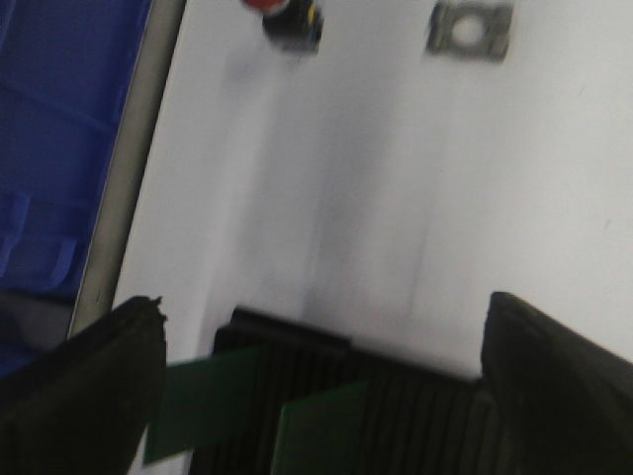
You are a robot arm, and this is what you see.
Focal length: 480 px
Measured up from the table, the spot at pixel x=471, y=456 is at 3.1 centimeters.
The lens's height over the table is 33.3 centimeters.
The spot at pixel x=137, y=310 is 25.2 centimeters above the table.
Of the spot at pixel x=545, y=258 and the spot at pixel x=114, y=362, the spot at pixel x=114, y=362 is higher.
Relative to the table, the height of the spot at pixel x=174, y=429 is 8.4 centimeters.
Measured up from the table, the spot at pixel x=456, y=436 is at 3.2 centimeters.
